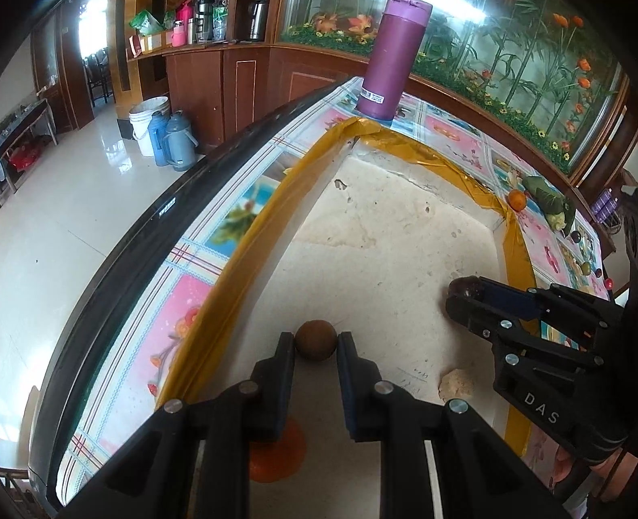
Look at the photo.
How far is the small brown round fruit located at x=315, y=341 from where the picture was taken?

11.3 centimeters.

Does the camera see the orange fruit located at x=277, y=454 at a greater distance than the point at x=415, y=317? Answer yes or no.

no

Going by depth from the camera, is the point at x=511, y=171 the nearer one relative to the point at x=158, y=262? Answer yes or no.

no

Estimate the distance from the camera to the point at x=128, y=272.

Its depth is about 12.7 centimeters.

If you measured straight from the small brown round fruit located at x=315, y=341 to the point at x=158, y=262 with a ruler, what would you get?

Looks like 11.2 centimeters.

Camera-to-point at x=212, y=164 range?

The depth is 19.5 centimeters.

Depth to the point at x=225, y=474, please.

It's about 3.7 centimeters away.

